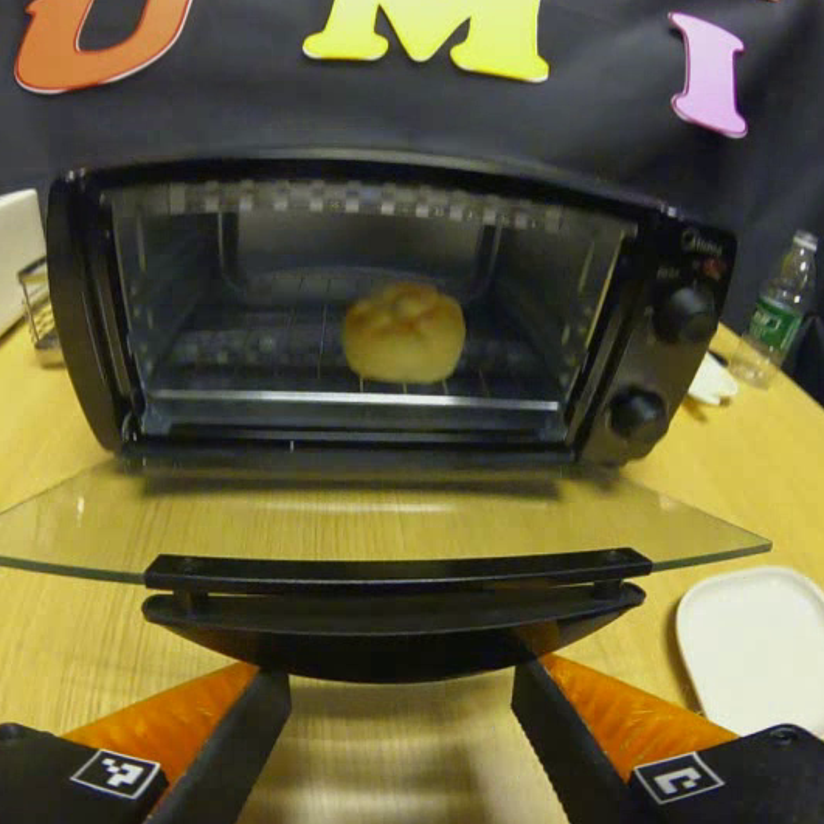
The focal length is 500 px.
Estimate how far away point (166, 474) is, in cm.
26.8
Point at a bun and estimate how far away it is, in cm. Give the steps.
Location: (402, 334)
Edges: (342, 332), (464, 332)
Apparent span = 464 - 342 = 122 px
True span ≈ 7.0 cm
Depth = focal length * true span / apparent span = 500 * 7.0 / 122 = 28.7 cm
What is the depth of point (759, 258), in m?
0.681
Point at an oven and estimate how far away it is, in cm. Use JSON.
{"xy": [154, 233], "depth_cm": 22.1}
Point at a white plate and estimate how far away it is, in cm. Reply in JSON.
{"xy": [762, 637], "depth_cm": 21.3}
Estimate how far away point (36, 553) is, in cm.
20.4
